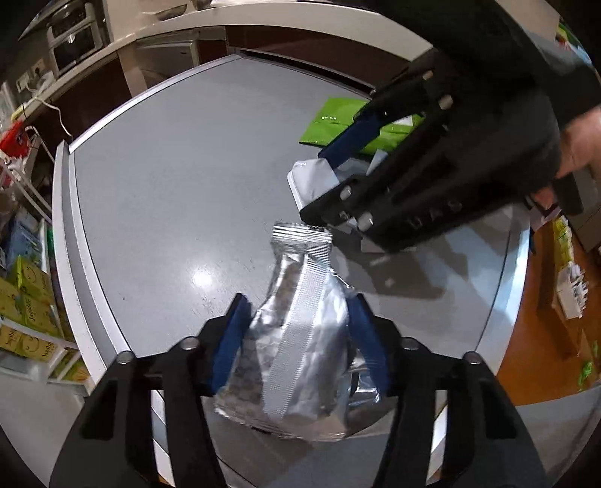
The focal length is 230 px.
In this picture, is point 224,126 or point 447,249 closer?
point 447,249

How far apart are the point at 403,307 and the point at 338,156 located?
11.0cm

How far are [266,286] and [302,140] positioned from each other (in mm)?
129

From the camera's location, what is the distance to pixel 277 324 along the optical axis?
3.93 inches

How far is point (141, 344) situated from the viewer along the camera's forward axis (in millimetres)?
105

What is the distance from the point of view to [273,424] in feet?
0.261

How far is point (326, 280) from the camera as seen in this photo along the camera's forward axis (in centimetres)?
11.1

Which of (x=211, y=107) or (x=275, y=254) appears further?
(x=211, y=107)

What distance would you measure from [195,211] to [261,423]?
0.449 ft

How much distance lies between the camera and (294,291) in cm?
10.7

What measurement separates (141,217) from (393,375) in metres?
0.184

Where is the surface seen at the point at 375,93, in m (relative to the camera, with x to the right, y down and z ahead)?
(0.048, -0.094, 0.114)

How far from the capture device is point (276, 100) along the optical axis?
22.6 centimetres

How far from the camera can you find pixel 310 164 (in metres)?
0.158

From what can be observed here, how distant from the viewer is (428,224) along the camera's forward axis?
62mm

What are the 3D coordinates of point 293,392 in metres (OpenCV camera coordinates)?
(-0.002, 0.063, 0.085)

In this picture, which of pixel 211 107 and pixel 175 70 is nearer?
pixel 211 107

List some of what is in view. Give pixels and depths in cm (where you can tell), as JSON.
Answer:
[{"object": "crumpled silver foil wrapper", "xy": [297, 338], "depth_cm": 9.5}, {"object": "grey table", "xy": [169, 169], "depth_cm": 17.0}, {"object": "oven", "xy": [71, 41]}]
